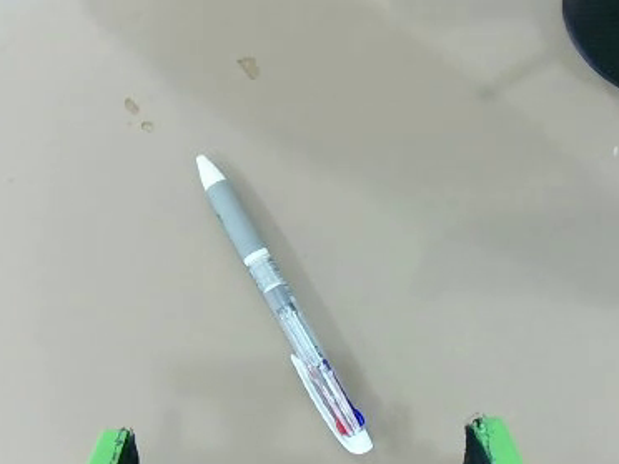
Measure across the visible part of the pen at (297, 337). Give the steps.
True size ≈ 14.1 cm
Endpoints: (196, 158), (362, 452)
Size in pixels = √((362 − 196)² + (452 − 158)²) = 338 px
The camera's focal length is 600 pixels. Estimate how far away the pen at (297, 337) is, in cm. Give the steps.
Depth = focal length × true size ÷ size in pixels = 600 × 14.1 ÷ 338 = 25.0 cm
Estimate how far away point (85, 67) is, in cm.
27.6
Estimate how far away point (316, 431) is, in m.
0.243
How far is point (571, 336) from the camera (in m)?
0.232
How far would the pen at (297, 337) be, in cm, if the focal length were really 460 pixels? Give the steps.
Depth = focal length × true size ÷ size in pixels = 460 × 14.1 ÷ 338 = 19.2 cm
